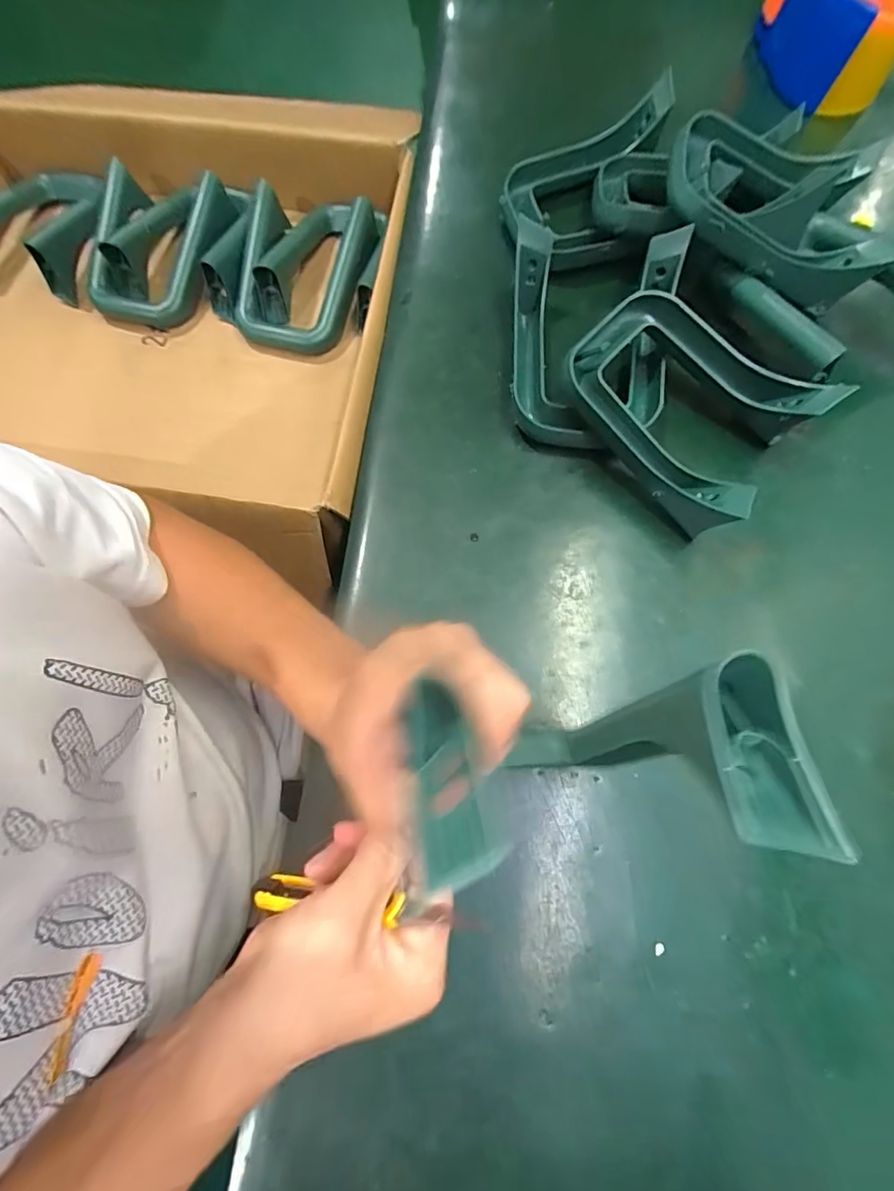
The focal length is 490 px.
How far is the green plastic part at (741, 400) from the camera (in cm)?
35.9
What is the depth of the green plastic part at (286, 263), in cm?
48.7
